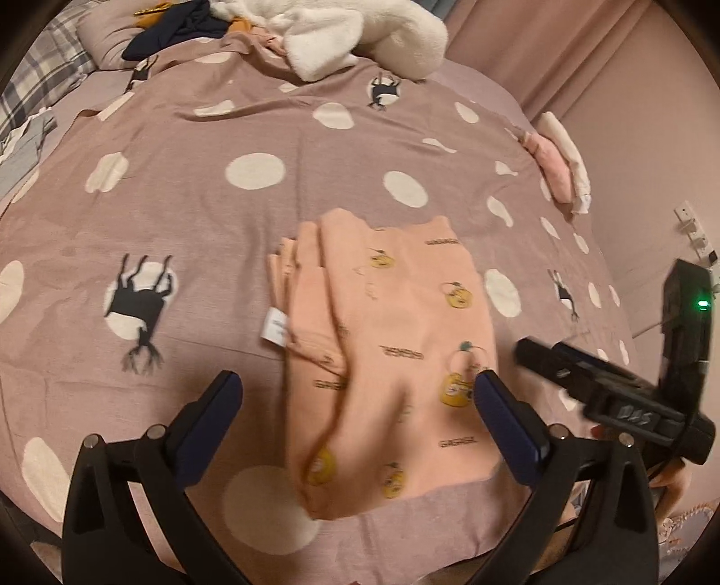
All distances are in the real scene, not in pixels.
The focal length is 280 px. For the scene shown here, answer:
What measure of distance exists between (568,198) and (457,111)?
391 millimetres

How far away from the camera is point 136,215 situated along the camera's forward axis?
0.185m

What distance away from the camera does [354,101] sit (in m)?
0.420

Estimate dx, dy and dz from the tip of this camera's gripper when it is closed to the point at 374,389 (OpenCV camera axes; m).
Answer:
(0.008, 0.018, 0.017)

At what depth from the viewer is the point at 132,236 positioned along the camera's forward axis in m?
0.177

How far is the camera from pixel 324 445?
12.3cm

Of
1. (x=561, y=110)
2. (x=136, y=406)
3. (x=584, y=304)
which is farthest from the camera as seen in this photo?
(x=561, y=110)

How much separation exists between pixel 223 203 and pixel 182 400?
178mm

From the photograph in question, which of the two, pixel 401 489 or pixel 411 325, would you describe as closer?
pixel 401 489

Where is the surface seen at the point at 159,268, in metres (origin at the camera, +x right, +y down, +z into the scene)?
(-0.162, -0.020, 0.178)

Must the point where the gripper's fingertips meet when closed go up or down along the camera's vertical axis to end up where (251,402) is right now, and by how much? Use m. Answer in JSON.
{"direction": "down", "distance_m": 0.036}

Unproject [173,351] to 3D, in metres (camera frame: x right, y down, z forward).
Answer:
(-0.128, 0.039, 0.154)

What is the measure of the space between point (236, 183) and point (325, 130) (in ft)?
0.573

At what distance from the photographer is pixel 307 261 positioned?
0.191m

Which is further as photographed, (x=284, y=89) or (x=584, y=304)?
(x=584, y=304)

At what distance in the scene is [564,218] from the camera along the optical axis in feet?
1.939

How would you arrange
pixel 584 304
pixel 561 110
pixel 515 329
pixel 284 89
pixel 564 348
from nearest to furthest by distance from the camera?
pixel 564 348 → pixel 515 329 → pixel 284 89 → pixel 584 304 → pixel 561 110

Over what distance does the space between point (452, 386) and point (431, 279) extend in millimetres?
87

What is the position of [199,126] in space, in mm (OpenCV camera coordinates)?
(-211, -219, 265)

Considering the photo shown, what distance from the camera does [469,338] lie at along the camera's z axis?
0.643ft

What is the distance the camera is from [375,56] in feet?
1.412

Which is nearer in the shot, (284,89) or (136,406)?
(136,406)

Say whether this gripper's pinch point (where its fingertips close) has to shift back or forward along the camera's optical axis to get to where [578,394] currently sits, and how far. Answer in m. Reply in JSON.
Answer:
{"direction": "back", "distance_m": 0.028}

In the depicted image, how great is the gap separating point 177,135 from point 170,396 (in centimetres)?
30.3

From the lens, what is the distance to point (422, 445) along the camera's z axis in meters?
0.165

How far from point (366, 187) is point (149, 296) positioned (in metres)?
0.253

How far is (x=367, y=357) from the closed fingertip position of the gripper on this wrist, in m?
0.024
